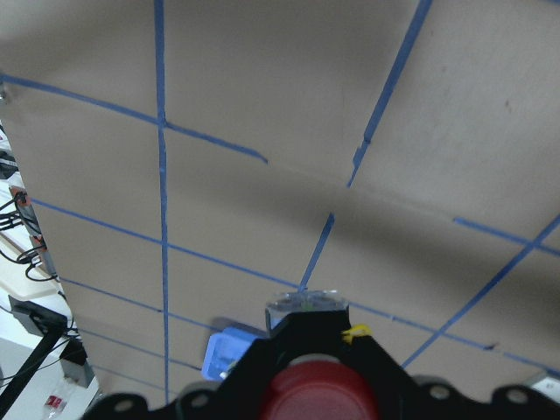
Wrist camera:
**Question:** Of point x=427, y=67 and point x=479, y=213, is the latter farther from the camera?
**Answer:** Yes

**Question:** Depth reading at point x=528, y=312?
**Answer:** About 58.5 cm

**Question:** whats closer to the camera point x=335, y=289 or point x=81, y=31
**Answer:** Point x=81, y=31

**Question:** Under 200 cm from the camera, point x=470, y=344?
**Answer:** Yes

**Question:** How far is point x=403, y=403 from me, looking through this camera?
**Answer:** About 10.5 cm

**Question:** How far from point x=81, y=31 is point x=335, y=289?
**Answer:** About 48.8 cm

